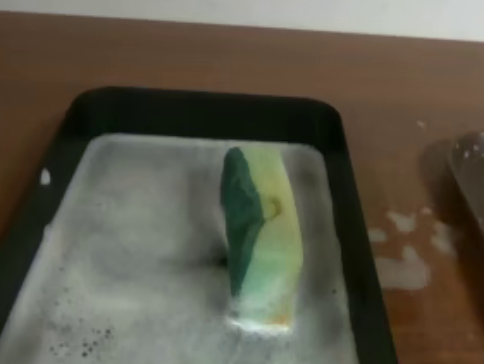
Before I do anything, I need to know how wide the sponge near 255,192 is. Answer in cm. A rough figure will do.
4 cm
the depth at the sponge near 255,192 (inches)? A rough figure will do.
12 in
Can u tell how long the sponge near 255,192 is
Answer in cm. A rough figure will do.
10 cm
